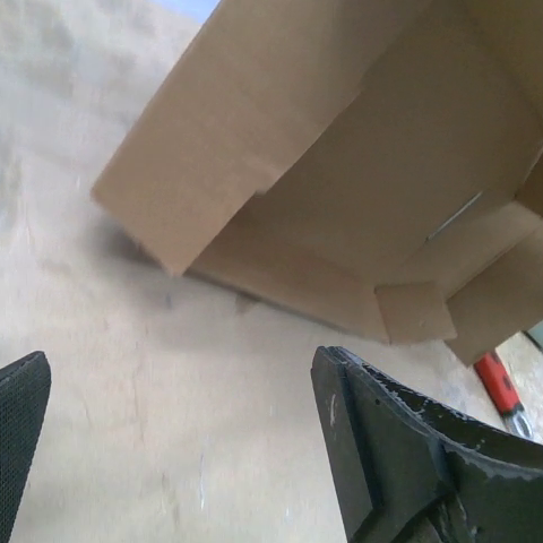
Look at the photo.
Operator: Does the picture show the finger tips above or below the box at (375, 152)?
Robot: Below.
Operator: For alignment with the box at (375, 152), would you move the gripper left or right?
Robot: Right.
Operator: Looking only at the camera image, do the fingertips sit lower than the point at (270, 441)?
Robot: No.
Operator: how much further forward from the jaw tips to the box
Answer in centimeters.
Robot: 19.8 cm.
